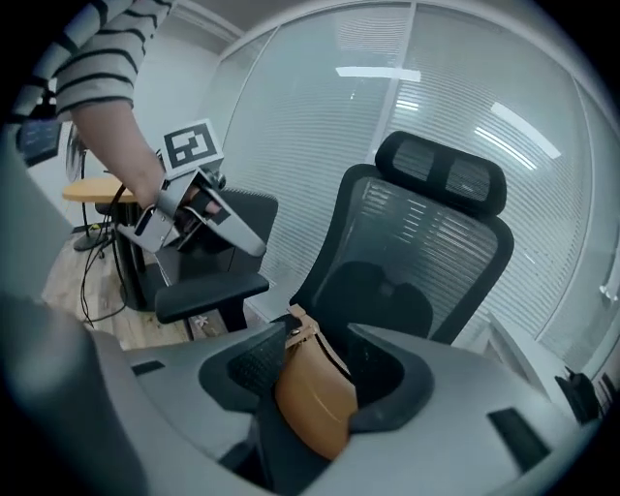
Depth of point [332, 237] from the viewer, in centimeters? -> approx. 43.0 centimeters
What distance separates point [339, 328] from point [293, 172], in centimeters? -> approx. 68.0 centimeters
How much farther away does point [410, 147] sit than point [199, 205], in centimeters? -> approx. 17.8 centimeters
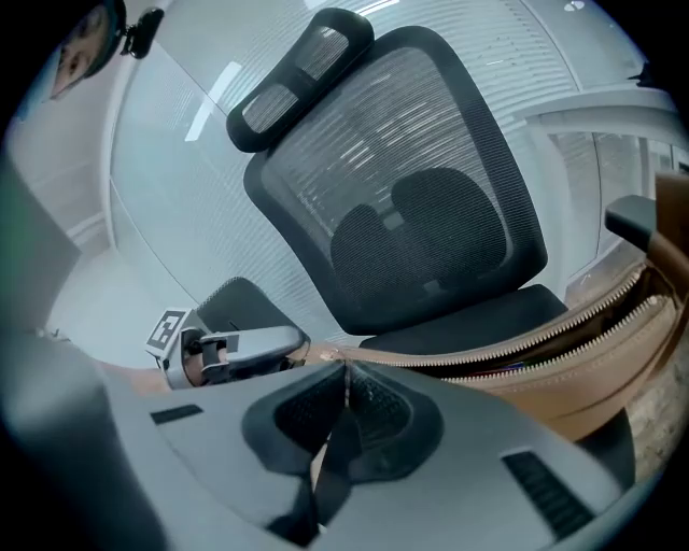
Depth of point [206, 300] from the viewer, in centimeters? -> approx. 32.9 centimeters
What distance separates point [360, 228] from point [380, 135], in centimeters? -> approx. 16.8 centimeters
